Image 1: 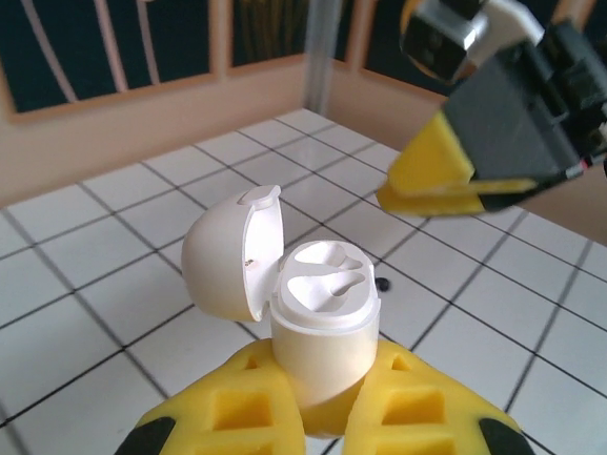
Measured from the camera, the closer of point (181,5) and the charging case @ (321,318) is the charging case @ (321,318).
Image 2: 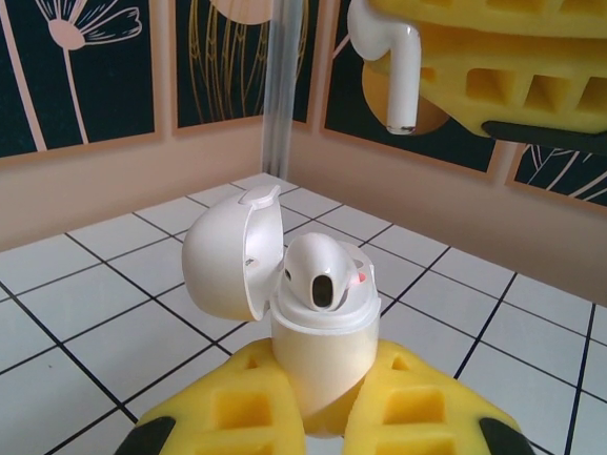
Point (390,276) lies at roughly 55.2 centimetres from the camera.
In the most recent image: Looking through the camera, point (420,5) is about 8.1 centimetres away.
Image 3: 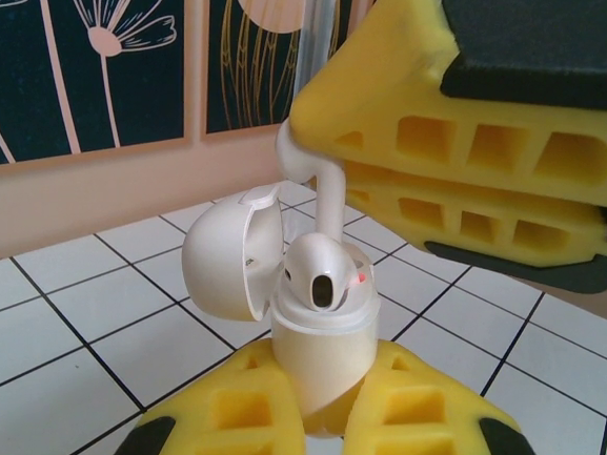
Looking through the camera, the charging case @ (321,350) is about 7.1 centimetres away.
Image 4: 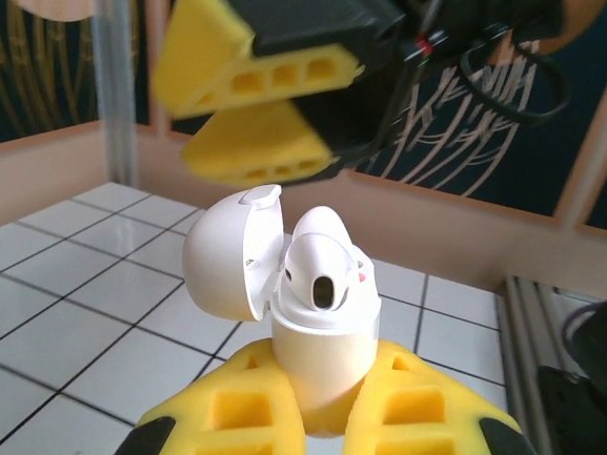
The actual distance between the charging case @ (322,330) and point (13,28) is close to 69.8 centimetres.
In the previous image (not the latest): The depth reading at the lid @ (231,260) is 7.2 centimetres.
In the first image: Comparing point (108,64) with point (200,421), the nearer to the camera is point (200,421).
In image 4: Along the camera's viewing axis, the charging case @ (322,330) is 7.1 centimetres out.
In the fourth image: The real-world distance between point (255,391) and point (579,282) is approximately 71.8 centimetres.
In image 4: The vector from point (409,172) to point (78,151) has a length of 56.8 centimetres.
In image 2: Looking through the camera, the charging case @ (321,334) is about 7.0 centimetres away.
